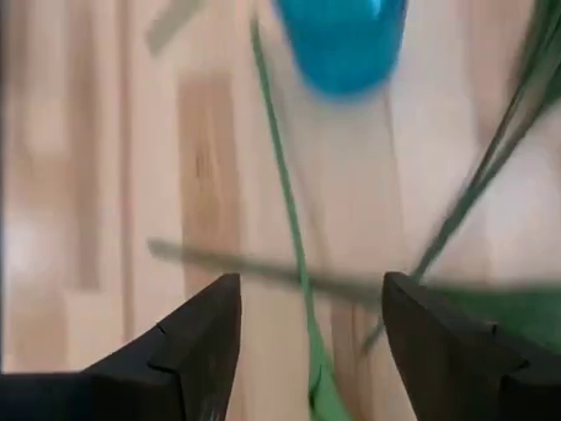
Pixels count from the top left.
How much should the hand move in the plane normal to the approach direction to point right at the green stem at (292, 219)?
left 0.2 cm, down 2.2 cm
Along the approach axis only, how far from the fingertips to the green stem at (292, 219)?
~12.2 cm
